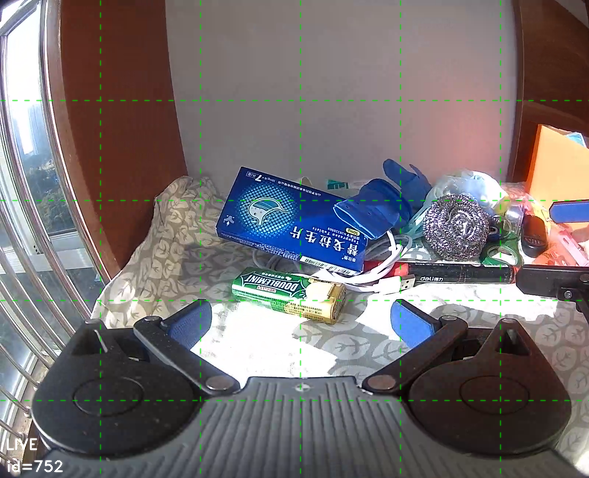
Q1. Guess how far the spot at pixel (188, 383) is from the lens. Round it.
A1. 6 cm.

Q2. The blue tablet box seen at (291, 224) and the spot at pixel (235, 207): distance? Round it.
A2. 3 cm.

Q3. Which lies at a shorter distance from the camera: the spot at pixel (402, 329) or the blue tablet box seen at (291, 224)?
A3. The spot at pixel (402, 329).

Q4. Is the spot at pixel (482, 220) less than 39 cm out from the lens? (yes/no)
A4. Yes.

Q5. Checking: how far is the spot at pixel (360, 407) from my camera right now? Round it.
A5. 5 cm.

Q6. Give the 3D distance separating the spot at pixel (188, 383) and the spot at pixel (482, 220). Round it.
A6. 20 cm.

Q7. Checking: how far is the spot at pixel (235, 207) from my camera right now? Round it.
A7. 15 cm.

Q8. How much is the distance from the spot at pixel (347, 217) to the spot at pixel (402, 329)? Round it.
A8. 7 cm.

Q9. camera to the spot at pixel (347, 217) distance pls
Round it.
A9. 16 cm.

